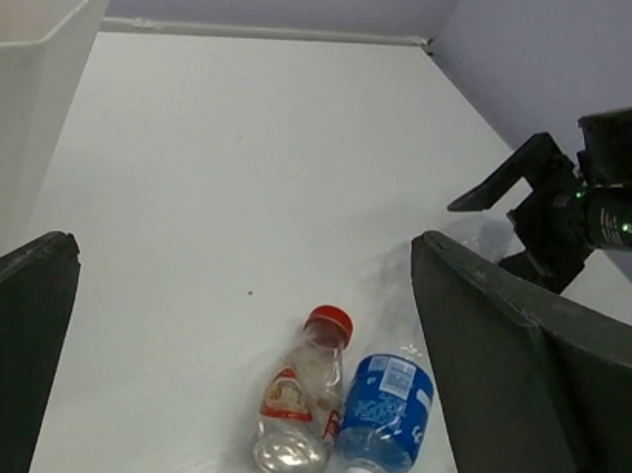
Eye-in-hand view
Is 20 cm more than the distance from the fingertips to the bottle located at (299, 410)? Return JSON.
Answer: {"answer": false}
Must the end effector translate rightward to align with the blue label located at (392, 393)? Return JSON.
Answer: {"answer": true}
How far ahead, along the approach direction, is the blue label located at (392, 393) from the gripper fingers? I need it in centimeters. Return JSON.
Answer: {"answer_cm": 7.2}
